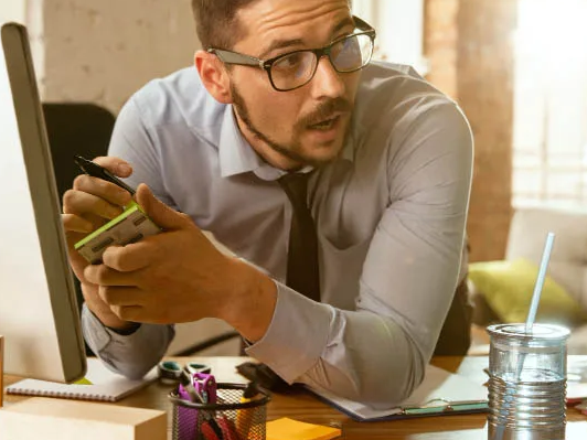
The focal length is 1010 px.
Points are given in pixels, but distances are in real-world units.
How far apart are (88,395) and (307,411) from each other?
29 cm

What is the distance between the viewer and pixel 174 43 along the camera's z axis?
335 centimetres

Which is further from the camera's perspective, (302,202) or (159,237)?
(302,202)

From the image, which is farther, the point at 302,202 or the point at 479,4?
the point at 479,4

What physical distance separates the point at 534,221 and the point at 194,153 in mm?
2710

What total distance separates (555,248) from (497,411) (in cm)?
309

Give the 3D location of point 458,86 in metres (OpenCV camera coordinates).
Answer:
(0.93, -0.76, 5.68)

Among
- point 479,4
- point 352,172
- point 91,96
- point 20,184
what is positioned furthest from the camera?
point 479,4

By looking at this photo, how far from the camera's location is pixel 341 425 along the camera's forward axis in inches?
49.2

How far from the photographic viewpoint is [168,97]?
183 cm

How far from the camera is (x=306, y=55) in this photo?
1530 mm

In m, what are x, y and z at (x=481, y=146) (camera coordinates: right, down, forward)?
(1.10, -0.43, 5.86)

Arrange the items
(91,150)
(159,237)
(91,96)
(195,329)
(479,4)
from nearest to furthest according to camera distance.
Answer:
(159,237) < (91,150) < (91,96) < (195,329) < (479,4)

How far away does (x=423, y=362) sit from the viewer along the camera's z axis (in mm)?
1366

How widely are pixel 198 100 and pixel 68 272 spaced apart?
99 cm

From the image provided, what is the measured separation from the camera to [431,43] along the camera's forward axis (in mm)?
5773

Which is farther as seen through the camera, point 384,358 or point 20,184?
point 384,358

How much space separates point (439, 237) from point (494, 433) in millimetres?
408

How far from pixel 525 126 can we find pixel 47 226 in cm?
588

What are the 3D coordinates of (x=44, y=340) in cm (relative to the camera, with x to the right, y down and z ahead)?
(-22, 11, 89)

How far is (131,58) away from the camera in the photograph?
3.12m

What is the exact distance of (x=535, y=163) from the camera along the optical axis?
21.3 ft

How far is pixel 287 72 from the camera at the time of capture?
1.55m
